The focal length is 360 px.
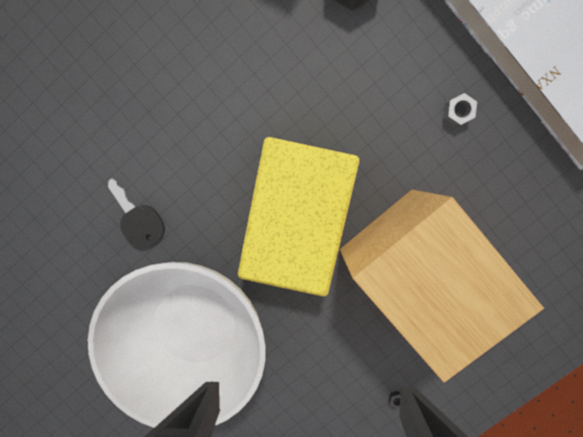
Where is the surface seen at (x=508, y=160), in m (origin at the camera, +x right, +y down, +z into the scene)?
(0.140, -0.037, 0.231)

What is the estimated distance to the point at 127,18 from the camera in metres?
0.23

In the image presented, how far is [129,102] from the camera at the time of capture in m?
0.23

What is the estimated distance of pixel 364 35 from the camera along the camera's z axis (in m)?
0.22

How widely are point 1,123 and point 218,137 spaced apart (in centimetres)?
14.6

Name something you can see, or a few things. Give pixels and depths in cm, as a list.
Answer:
- nut [393, 398]: 25.0 cm
- bowl [175, 340]: 25.1 cm
- sponge [297, 216]: 21.0 cm
- block [438, 280]: 17.7 cm
- key [138, 219]: 24.1 cm

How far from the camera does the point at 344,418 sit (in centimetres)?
25.9

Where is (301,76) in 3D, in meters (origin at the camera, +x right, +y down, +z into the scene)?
(0.006, -0.091, 0.228)

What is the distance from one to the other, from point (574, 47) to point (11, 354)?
1.371 feet

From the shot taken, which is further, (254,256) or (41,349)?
(41,349)

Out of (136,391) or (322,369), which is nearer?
(136,391)

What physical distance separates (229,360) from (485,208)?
0.20 m

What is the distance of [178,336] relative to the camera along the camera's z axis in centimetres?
25.1

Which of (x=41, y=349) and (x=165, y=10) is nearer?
(x=165, y=10)

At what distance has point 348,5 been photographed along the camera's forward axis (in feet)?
0.71

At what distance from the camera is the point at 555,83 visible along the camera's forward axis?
0.21 meters

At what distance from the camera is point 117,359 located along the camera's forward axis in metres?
0.23

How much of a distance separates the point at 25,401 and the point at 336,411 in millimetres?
230
